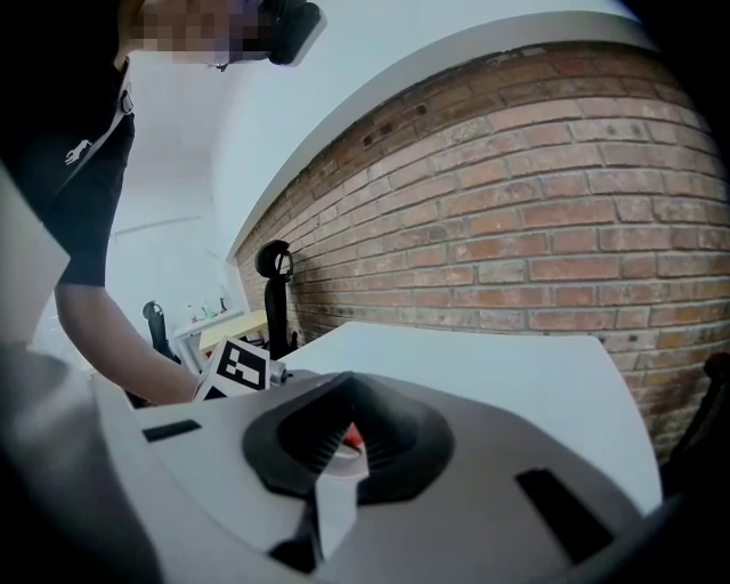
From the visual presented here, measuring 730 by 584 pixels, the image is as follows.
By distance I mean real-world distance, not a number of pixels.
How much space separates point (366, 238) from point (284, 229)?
56.8 centimetres

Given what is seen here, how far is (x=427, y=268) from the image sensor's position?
1.473 feet

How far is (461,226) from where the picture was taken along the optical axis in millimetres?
361

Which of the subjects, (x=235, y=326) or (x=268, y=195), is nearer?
(x=268, y=195)

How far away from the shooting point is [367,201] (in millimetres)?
506

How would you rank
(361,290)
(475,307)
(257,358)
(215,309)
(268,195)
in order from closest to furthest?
(257,358) < (475,307) < (361,290) < (268,195) < (215,309)

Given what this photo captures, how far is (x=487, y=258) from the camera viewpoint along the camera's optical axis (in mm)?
341

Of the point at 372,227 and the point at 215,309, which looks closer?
the point at 372,227

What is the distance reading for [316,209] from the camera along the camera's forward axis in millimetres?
667

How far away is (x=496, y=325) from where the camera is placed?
358 mm

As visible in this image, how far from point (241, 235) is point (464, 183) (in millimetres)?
1442

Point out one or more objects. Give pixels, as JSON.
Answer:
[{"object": "apple", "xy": [350, 437]}]

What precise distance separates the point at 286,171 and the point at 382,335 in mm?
714

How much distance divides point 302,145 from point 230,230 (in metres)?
1.188

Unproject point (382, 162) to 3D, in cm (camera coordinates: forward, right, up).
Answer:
(43.5, 6.2, 37.2)

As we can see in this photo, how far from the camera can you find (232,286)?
1.873 m

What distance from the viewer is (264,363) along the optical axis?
17.0 centimetres

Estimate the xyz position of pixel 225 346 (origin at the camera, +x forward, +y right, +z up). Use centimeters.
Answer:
(14.5, -13.8, -5.7)
